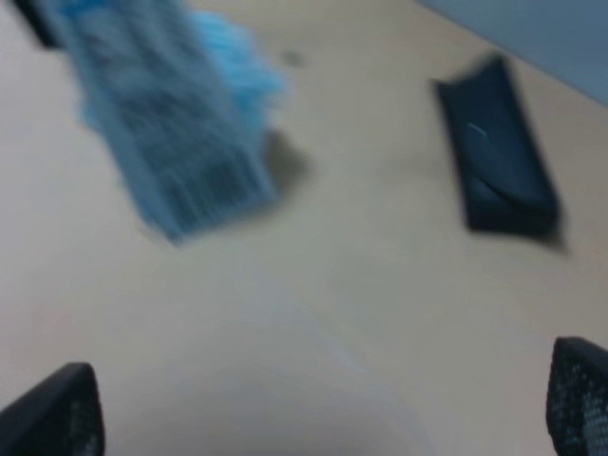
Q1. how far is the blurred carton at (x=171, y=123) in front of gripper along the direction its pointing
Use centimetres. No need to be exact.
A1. Roughly 7 centimetres

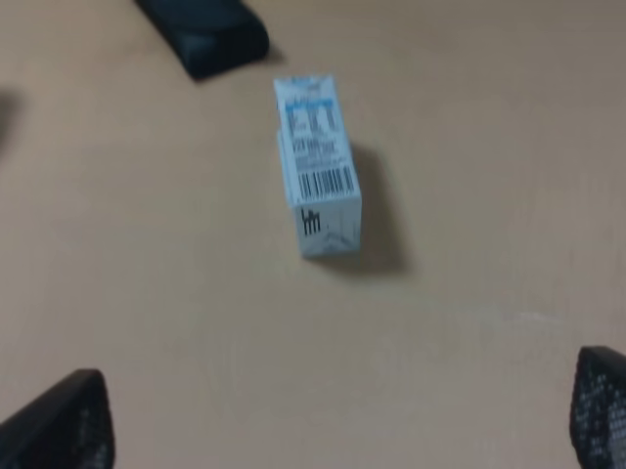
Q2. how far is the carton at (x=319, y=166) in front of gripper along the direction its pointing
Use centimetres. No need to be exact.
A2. Roughly 26 centimetres

